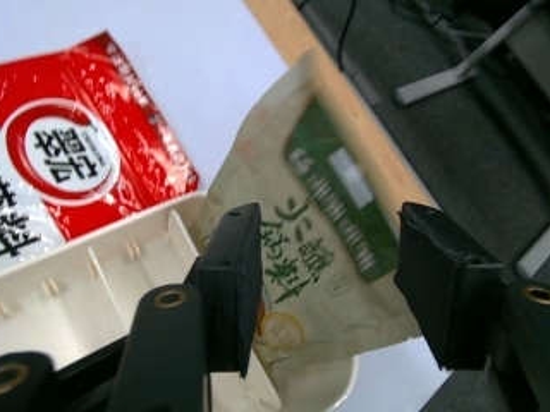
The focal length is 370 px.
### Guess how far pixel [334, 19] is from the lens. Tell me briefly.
The distance from the camera to pixel [334, 19] is 1454 millimetres.

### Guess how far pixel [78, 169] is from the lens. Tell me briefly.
The distance from the camera to pixel [78, 169] is 268 millimetres.

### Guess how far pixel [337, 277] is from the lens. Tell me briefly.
The distance from the camera to pixel [337, 277] is 175 millimetres.

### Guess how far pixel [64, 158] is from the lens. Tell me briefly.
The distance from the camera to pixel [64, 158] is 268 millimetres.

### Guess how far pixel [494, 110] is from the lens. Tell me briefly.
The distance from the camera to pixel [494, 110] is 1592 millimetres.

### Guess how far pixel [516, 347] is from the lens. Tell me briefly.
The distance from the camera to pixel [516, 347] is 58 millimetres.

